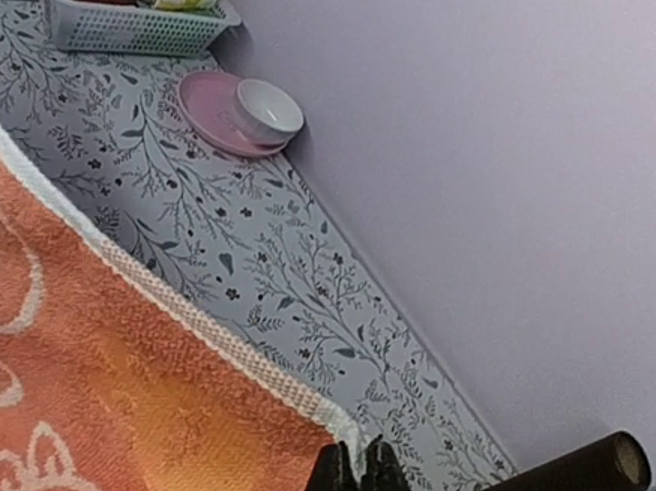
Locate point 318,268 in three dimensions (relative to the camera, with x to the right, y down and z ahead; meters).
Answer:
(-0.012, 0.031, 0.697)

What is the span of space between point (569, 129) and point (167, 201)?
496 millimetres

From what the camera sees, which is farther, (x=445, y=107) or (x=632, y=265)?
(x=445, y=107)

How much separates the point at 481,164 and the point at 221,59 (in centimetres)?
55.8

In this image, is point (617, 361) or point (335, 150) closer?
point (617, 361)

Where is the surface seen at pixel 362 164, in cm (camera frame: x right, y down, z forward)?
(5.1, -11.9, 74.4)

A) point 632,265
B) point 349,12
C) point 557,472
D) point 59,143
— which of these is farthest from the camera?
point 349,12

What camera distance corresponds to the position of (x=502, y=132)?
598 millimetres

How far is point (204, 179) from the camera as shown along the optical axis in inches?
26.89

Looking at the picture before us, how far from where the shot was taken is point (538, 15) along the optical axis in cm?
53.4

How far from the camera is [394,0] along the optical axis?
661mm

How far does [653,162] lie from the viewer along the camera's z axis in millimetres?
482

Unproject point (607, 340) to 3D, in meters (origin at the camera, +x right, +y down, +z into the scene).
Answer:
(0.336, 0.121, 0.551)

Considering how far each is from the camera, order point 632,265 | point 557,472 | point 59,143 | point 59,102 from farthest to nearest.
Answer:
point 59,102 > point 59,143 > point 632,265 > point 557,472

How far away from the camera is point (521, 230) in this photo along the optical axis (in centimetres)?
60.4

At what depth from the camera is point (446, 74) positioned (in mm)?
631

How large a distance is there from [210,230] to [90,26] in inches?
14.15

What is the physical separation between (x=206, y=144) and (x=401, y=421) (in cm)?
46.8

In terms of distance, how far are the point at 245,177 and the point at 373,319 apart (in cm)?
27.0

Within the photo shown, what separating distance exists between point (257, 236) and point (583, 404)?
480 millimetres

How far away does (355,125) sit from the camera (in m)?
0.743

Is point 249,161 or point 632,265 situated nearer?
point 632,265

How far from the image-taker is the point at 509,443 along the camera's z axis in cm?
65.8
